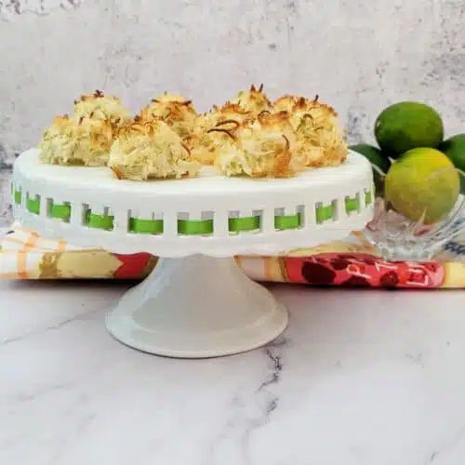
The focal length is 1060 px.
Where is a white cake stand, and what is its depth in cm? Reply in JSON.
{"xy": [194, 244], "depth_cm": 65.0}
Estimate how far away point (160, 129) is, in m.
0.688
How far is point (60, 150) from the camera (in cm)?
72.8
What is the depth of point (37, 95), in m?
1.162
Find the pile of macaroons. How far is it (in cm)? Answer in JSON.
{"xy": [198, 136], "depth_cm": 75.8}
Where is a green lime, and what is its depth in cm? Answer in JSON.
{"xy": [422, 185], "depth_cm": 85.8}
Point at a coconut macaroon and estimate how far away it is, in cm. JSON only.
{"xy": [151, 152], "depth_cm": 67.3}
